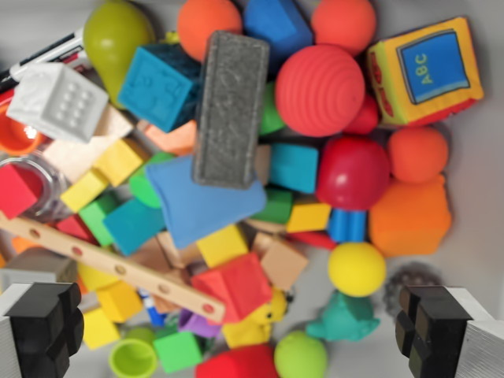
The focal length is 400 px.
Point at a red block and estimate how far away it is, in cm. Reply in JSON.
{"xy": [234, 286], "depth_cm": 40.1}
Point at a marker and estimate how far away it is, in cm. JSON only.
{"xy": [42, 55], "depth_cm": 39.9}
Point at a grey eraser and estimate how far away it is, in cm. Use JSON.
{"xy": [230, 110], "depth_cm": 33.9}
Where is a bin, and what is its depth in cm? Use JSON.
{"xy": [480, 169], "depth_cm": 41.9}
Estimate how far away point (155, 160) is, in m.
0.414
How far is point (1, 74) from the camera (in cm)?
39.7
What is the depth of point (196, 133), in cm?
35.0
